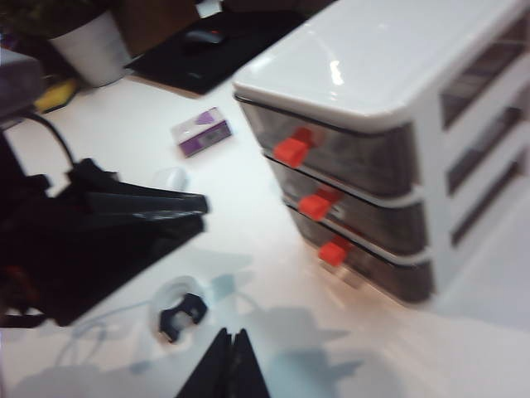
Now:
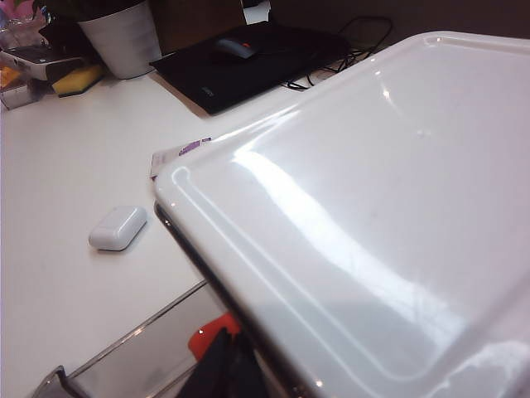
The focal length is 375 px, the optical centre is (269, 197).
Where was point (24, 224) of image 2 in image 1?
hidden
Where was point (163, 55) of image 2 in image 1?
[133, 58]
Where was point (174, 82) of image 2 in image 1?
[156, 76]
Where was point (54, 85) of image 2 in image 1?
[35, 103]
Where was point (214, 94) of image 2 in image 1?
[201, 76]
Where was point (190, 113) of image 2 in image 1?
[180, 97]
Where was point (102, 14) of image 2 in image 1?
[71, 28]
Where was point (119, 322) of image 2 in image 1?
[198, 241]
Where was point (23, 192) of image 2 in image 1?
[55, 189]
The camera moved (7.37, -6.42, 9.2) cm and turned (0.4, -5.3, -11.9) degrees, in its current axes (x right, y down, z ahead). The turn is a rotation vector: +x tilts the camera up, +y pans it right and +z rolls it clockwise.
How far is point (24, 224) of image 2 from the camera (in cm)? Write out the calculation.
Match in image 1: hidden, so can't triangulate
Depth by eye ≈ 46.0 cm
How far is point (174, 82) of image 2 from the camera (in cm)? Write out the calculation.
Match in image 1: (156, 76)
Lens distortion: small
Without the rotation = (156, 76) rotated by (-0.4, 5.3, 11.9) degrees = (219, 65)
Shift in x = 219 - 174 = 45 px
Pixels from centre = 219 - 269 = -50 px
Depth = (focal length × move right - pixels from centre × move ahead) / shift = (375 × 7.37 - (-50) × 9.2) / 45 = (2763.75 - (-460)) / 45 = 3223.75 / 45 = 71.6 cm
